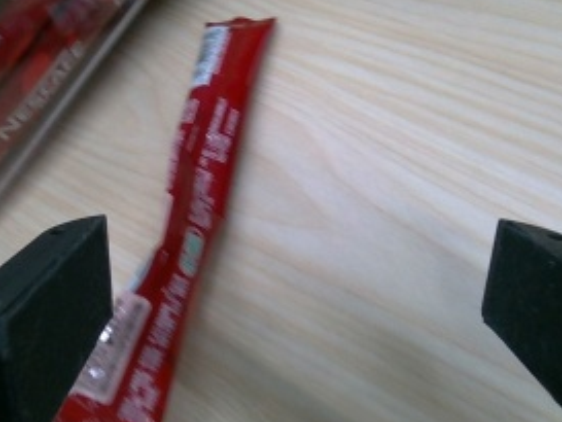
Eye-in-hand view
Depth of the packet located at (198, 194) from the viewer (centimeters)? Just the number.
12.6
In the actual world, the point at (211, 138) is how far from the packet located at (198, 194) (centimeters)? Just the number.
2.0
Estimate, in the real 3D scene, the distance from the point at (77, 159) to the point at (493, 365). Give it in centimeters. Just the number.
14.1
